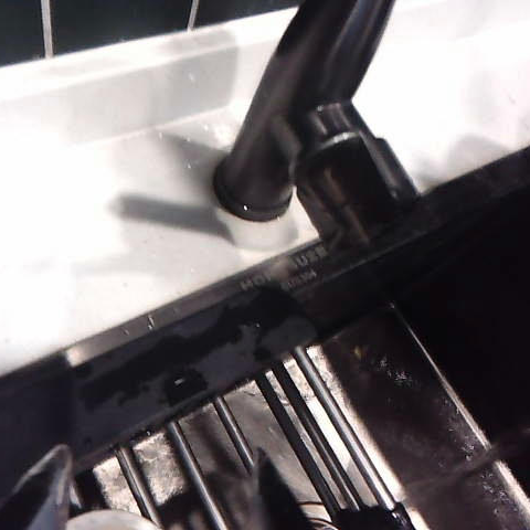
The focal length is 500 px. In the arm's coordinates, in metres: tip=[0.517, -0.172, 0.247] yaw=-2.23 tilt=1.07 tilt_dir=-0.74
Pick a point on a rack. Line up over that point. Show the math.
Rack: pixel (288, 420)
Where the gripper would land: (134, 526)
Gap right in the image ≈ 0.090 m
Gap up in the image ≈ 0.066 m
Image right, in the arm's axes = (cos(yaw), sin(yaw)) = (cos(-2.23), sin(-2.23)) = (-0.612, -0.790)
Image up, in the arm's axes = (-sin(yaw), cos(yaw)) = (0.790, -0.612)
Move = gap right * image right + gap up * image up = 0.090 * (-0.612, -0.790) + 0.066 * (0.790, -0.612) = (-0.003, -0.111) m
Goal = tip + move = (0.517, -0.172) + (-0.003, -0.111) = (0.514, -0.283) m
Length of the move = sqrt((-0.003)^2 + (-0.111)^2) = 0.111 m
Already lined up (within 0.02 m)? 0.111 >= 0.02, so no
